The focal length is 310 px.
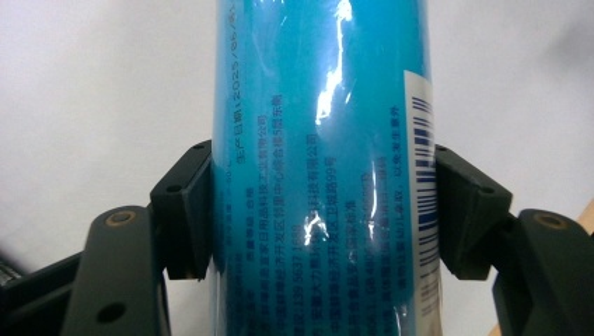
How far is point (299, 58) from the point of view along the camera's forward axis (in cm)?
7.1

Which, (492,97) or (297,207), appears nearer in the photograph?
(297,207)

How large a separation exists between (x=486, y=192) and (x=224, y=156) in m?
0.07

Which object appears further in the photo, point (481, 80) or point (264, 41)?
point (481, 80)

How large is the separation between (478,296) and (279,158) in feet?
0.54

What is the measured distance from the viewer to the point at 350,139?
70mm

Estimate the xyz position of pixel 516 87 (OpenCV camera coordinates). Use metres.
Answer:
(0.121, -0.045, 0.166)

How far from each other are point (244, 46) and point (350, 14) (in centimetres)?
2.7

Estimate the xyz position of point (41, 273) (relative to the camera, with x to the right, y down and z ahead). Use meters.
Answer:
(-0.055, 0.023, 0.065)

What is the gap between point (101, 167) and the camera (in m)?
0.15

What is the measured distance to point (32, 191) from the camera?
14.8 cm

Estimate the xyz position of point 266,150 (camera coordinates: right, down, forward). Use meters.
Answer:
(-0.007, -0.004, 0.072)

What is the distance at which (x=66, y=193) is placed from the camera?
150 millimetres

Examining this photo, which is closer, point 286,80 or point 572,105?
point 286,80

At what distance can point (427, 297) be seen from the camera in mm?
77

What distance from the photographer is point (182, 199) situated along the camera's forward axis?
0.07m

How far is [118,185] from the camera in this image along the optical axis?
152 mm

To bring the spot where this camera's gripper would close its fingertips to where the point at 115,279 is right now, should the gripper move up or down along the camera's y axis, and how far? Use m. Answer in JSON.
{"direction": "down", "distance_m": 0.018}

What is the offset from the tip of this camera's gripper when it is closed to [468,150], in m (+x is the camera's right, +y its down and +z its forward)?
(0.083, -0.012, 0.052)

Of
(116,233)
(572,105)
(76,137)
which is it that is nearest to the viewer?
(116,233)

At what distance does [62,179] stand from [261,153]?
0.13m

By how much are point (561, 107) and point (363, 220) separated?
0.17 m

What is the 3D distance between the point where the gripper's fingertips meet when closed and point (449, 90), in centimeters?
9.8

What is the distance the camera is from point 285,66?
0.07 meters

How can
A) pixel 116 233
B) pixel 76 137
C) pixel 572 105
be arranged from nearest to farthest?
pixel 116 233
pixel 76 137
pixel 572 105

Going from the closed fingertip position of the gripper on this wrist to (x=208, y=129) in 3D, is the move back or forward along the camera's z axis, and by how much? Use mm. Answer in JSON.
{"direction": "forward", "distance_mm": 43}
